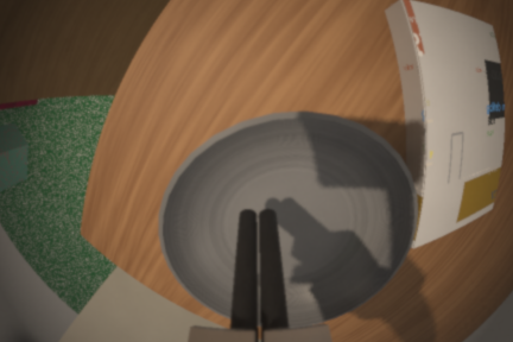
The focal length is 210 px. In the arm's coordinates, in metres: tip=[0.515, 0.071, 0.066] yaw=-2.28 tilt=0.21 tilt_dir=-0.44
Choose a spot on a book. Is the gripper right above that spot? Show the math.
Book: pixel (449, 113)
Where the gripper would land: (260, 196)
Gap right in the picture: about 0.126 m
Gap up in the picture: about 0.062 m
Picture right, in the arm's axes = (cos(yaw), sin(yaw)) = (cos(-2.28), sin(-2.28)) = (-0.651, -0.759)
Picture up, in the arm's axes = (-sin(yaw), cos(yaw)) = (0.759, -0.651)
Move = gap right * picture right + gap up * picture up = 0.126 * (-0.651, -0.759) + 0.062 * (0.759, -0.651) = (-0.035, -0.136) m
New position = tip + move = (0.515, 0.071) + (-0.035, -0.136) = (0.480, -0.065) m
Length of the move = sqrt((-0.035)^2 + (-0.136)^2) = 0.140 m
Lined up (within 0.02 m)? 0.140 >= 0.02, so no
